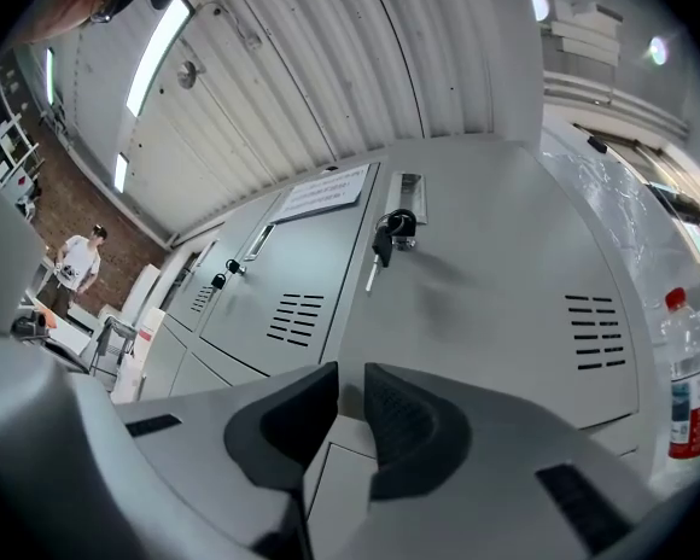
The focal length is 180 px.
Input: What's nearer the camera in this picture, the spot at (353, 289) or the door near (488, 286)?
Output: The door near (488, 286), by the look of it.
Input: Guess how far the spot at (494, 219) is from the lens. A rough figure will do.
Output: It's about 158 mm away.
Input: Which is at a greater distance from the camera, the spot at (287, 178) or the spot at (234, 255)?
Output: I think the spot at (287, 178).
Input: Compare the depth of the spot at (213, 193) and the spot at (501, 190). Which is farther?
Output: It's the spot at (213, 193).
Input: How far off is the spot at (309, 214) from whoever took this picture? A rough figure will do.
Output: 325 mm or so.
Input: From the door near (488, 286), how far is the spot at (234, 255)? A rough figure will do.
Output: 457 mm or so.
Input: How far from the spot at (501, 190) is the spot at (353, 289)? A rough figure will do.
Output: Best guess: 220 mm.
